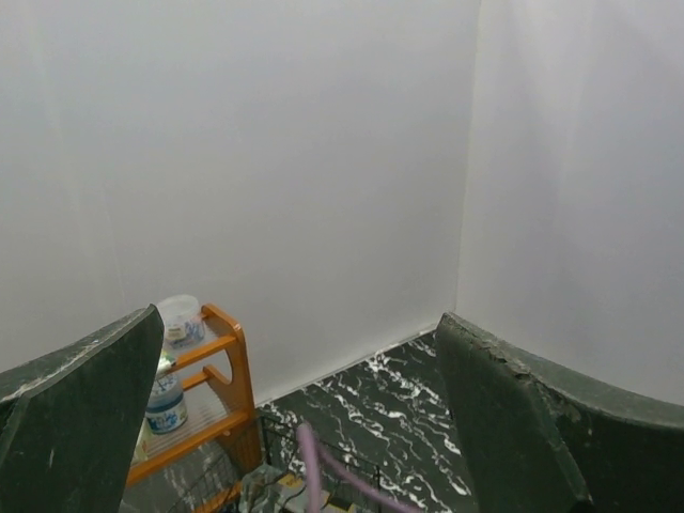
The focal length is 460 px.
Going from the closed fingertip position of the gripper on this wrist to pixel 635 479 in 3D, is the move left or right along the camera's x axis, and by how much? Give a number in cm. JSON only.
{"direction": "right", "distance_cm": 5.3}

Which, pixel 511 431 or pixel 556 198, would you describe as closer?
pixel 511 431

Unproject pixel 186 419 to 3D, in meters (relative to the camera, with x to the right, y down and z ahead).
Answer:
(-0.233, 0.245, 0.672)

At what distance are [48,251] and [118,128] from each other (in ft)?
0.70

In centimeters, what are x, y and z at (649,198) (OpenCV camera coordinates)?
(49.3, -9.4, 78.3)

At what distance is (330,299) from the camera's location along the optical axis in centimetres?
99.4

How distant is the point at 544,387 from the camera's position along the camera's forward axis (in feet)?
0.28

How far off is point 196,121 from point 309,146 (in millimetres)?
216

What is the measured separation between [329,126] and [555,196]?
0.45m

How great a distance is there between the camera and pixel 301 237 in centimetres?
91.1

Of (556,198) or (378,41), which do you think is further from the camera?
(556,198)

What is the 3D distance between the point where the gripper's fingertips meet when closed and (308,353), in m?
0.87

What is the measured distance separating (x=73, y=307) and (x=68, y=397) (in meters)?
0.72

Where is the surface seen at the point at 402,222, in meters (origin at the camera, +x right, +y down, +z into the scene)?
(0.131, -0.074, 1.045)

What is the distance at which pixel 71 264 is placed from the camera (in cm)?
68.3

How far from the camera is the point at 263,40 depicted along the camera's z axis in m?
0.75

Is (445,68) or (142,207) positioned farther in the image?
(445,68)

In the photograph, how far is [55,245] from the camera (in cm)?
66.2

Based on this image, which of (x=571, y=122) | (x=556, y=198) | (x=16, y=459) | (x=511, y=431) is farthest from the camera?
(x=556, y=198)

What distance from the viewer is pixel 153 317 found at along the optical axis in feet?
0.45

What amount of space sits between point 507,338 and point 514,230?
0.26m

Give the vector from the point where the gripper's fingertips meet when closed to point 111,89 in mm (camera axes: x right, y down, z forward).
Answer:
(-320, -263, 496)

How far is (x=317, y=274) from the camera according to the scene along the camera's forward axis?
0.96 metres

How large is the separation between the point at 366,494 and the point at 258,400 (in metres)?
0.31

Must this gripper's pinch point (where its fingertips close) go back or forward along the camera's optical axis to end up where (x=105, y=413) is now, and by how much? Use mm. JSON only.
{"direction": "back", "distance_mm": 46}

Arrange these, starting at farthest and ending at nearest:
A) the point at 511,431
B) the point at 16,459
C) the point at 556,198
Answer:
1. the point at 556,198
2. the point at 511,431
3. the point at 16,459

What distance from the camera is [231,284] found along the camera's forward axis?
0.85 metres
